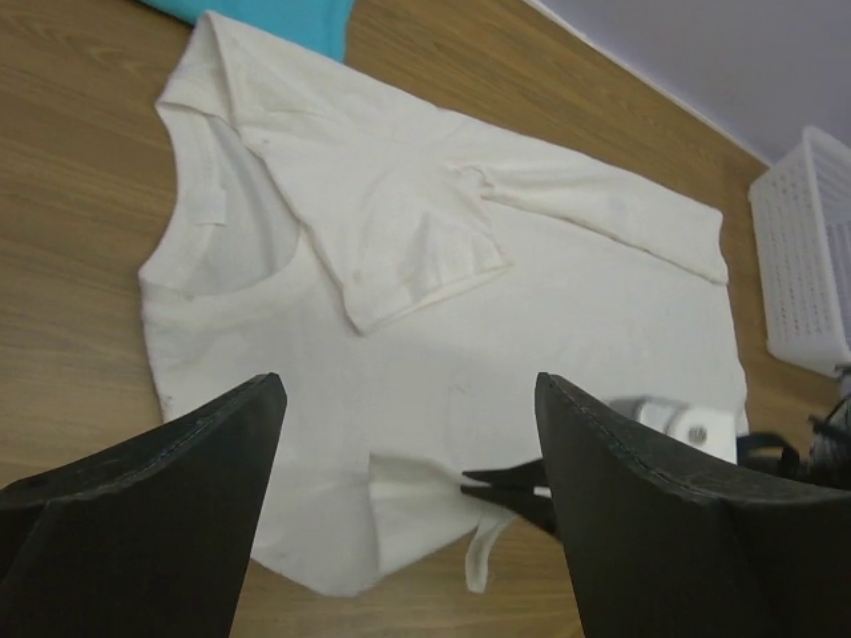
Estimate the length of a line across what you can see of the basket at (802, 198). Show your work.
Real size: about 30.2 cm
Edges: (800, 144), (800, 364)
Size in pixels = 364 - 144 = 220 px
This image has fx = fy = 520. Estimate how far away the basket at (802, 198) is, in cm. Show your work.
Depth = focal length * real size / size in pixels = 520 * 30.2 / 220 = 71.4 cm
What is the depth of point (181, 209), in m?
0.367
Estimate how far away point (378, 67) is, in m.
0.486
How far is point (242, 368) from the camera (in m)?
0.364
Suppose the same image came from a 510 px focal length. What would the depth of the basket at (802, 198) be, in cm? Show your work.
Depth = focal length * real size / size in pixels = 510 * 30.2 / 220 = 70.0 cm
